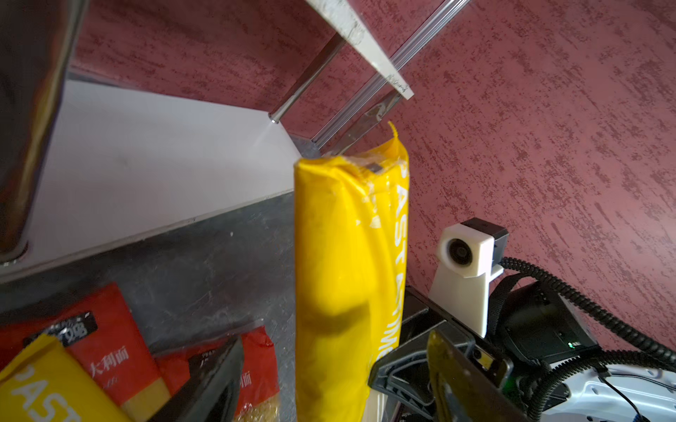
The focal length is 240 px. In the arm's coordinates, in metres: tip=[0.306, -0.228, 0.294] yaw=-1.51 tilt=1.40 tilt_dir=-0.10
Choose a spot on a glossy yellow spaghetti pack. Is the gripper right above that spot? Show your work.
Glossy yellow spaghetti pack: pixel (350, 191)
Where the gripper would land: (314, 355)
Gap right in the image ≈ -0.031 m, ignoring height (the point only appears right of the landing spot because of the viewpoint)
Gap up in the image ≈ 0.027 m
Image right, in the arm's axes = (cos(yaw), sin(yaw)) = (cos(-1.51), sin(-1.51)) = (0.061, -0.998)
Image up, in the arm's axes = (-sin(yaw), cos(yaw)) = (0.998, 0.061)
Move = gap right × image right + gap up × image up = -0.031 × (0.061, -0.998) + 0.027 × (0.998, 0.061) = (0.025, 0.033) m
Target = tip + move = (0.306, -0.228) + (0.025, 0.033) = (0.331, -0.195) m
Length of the move = √(0.025² + 0.033²) = 0.041 m
Lined up (within 0.02 m)? 0.041 ≥ 0.02, so no
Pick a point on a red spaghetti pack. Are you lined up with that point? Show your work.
Red spaghetti pack: pixel (179, 364)
Where the gripper would land: (314, 355)
Gap right in the image ≈ 0.008 m, ignoring height (the point only appears left of the landing spot because of the viewpoint)
Gap up in the image ≈ 0.055 m, ignoring height (the point only appears below the landing spot because of the viewpoint)
Image right, in the arm's axes = (cos(yaw), sin(yaw)) = (cos(-1.51), sin(-1.51)) = (0.061, -0.998)
Image up, in the arm's axes = (-sin(yaw), cos(yaw)) = (0.998, 0.061)
Move = gap right × image right + gap up × image up = 0.008 × (0.061, -0.998) + 0.055 × (0.998, 0.061) = (0.055, -0.005) m
Target = tip + move = (0.306, -0.228) + (0.055, -0.005) = (0.361, -0.233) m
Length of the move = √(0.055² + (-0.005)²) = 0.055 m
Lined up (within 0.02 m)? 0.055 ≥ 0.02, so no
